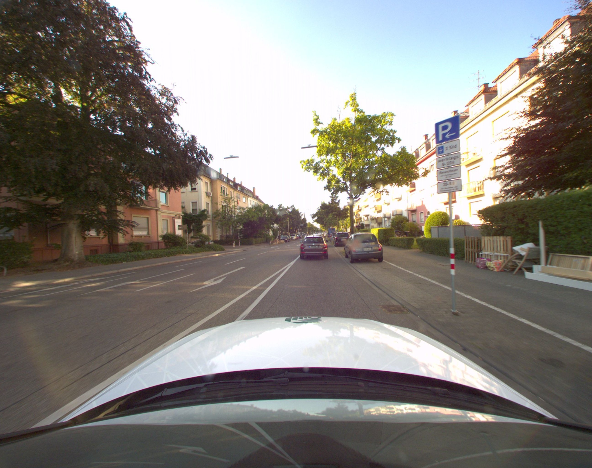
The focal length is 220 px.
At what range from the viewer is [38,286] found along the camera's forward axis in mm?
9487

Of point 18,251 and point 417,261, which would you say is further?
point 18,251

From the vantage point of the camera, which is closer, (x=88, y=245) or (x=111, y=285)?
(x=111, y=285)

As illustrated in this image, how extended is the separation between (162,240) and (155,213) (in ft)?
13.2

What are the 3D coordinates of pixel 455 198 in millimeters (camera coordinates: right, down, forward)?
(15876, -3471, 22557)

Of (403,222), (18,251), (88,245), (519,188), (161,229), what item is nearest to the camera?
(519,188)

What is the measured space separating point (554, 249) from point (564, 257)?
0.42m

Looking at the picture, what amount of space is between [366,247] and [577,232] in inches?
261

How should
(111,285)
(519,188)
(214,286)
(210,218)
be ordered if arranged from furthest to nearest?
1. (210,218)
2. (519,188)
3. (111,285)
4. (214,286)

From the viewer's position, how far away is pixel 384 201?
46286mm

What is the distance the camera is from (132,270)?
12.9 meters

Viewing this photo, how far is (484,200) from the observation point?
18692 millimetres

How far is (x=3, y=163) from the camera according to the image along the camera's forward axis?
29.9ft

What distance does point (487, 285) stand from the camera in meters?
5.73

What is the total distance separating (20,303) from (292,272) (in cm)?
816

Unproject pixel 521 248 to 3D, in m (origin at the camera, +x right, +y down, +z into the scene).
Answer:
(6.70, 0.47, 6.71)

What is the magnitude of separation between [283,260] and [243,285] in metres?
6.53

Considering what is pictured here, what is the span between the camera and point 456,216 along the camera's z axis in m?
22.7

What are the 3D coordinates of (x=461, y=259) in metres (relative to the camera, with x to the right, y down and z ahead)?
(7.40, 1.23, 10.20)

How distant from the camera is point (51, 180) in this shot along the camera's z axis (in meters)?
10.6

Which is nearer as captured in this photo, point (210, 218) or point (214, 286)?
point (214, 286)

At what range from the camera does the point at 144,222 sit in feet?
78.0

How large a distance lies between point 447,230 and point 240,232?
3880 cm
